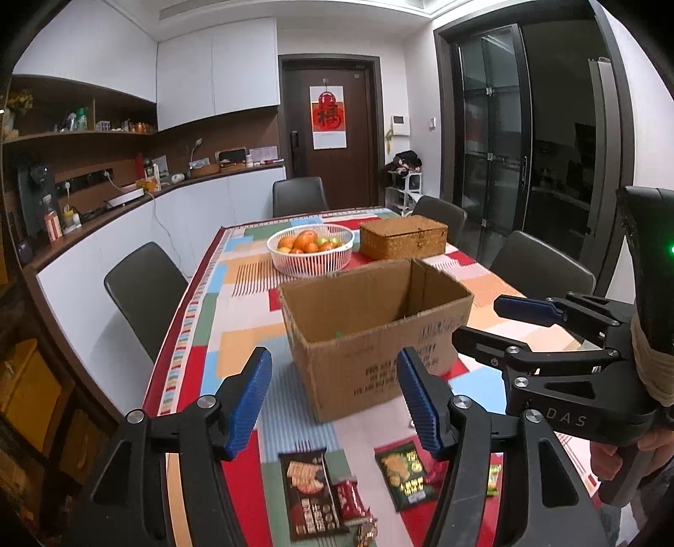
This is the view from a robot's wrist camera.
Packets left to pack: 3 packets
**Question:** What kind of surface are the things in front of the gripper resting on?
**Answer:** They are on a table covered with a colourful patchwork-patterned cloth.

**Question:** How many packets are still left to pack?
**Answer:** 3 packets

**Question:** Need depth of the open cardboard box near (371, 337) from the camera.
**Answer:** 26.8cm.

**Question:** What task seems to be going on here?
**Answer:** Someone seems to be using hand-held grippers to move small snack packets, probably into or out of the cardboard box.

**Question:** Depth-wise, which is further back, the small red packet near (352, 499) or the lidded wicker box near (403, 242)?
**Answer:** The lidded wicker box.

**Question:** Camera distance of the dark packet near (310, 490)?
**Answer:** 22.9cm.

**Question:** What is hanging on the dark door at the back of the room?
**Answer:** It is a white sheet with a red decoration, which looks like a wall calendar.

